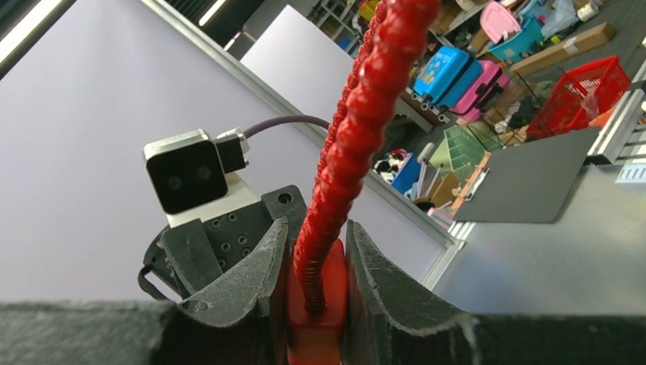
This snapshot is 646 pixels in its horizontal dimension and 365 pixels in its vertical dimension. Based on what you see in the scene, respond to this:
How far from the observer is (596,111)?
190.0 centimetres

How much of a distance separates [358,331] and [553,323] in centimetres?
6.8

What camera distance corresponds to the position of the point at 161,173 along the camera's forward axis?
23.1cm

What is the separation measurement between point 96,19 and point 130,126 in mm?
215

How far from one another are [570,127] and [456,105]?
850 millimetres

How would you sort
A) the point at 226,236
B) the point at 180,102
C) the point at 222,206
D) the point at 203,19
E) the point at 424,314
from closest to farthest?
the point at 424,314 → the point at 226,236 → the point at 222,206 → the point at 180,102 → the point at 203,19

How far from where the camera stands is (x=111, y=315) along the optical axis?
3.4 cm

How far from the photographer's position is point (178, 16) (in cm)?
77.8

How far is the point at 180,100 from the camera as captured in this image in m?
0.790

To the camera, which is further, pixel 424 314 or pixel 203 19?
pixel 203 19

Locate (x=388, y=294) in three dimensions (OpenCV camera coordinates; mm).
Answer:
(13, 23, 81)

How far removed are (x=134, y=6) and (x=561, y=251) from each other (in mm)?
887

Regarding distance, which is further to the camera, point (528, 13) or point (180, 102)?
point (528, 13)

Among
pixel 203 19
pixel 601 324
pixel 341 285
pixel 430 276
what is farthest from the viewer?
pixel 203 19

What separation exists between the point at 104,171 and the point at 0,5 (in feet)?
7.423

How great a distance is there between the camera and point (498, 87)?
8.807ft

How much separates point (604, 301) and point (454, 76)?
7.680ft

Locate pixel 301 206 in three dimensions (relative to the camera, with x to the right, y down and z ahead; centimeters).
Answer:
(-1.3, 1.4, 23.4)

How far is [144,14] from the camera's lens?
0.777 meters

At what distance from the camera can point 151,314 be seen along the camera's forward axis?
3.5 cm

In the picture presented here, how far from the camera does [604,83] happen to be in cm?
188.5

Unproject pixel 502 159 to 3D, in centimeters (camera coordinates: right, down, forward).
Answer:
(43.0, -5.4, 95.4)

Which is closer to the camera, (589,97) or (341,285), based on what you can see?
(341,285)
